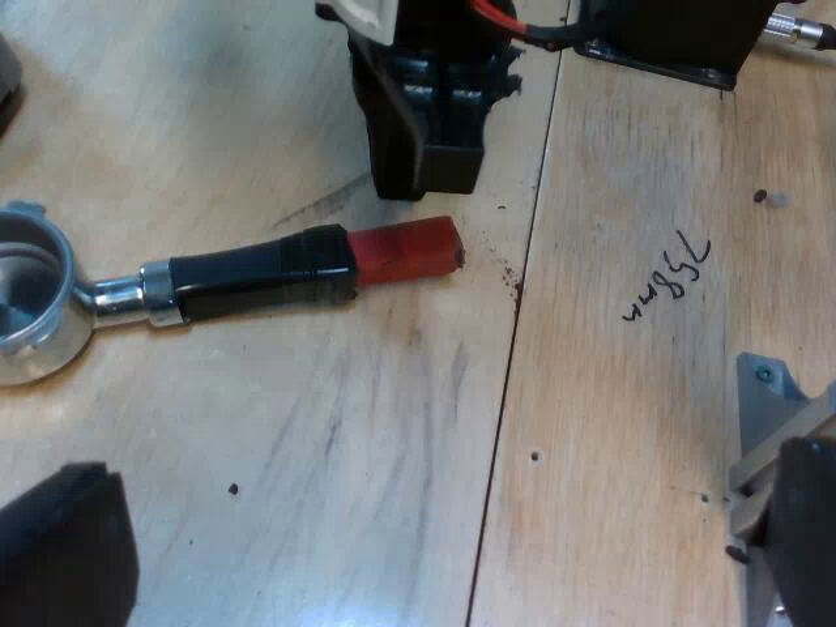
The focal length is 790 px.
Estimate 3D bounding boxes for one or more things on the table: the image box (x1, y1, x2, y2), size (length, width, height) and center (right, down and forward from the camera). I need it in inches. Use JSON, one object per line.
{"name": "black plastic part", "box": [170, 225, 357, 321], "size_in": [2.8, 1.0, 1.1], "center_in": [-2.5, -0.5, 12.9]}

